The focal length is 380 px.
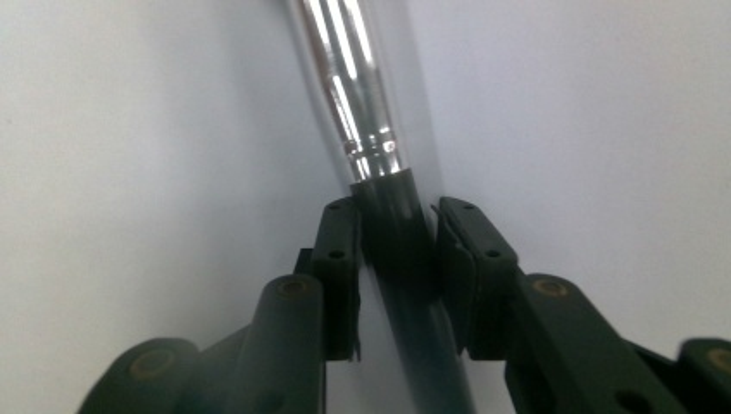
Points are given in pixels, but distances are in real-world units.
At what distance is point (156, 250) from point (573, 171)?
125 mm

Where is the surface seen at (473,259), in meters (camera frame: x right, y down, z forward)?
(0.021, 0.010, 0.072)

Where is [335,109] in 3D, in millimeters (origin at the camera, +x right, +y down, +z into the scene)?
(-7, -22, 86)

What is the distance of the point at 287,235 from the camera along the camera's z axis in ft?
0.365

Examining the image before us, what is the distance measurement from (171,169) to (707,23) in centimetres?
15.5

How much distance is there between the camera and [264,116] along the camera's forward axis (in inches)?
4.21

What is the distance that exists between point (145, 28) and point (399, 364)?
0.124 m

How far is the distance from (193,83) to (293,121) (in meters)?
0.030

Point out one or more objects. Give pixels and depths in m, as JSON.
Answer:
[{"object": "makeup brush", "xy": [352, 87], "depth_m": 0.084}]

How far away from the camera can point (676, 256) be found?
109 millimetres

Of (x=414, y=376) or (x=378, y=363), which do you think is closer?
(x=414, y=376)

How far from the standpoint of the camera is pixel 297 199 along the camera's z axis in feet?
0.360

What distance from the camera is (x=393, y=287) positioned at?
3.50 inches

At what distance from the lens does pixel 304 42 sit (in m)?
0.094

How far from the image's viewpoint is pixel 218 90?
106 millimetres

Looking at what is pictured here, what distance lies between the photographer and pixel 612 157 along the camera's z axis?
4.18 inches
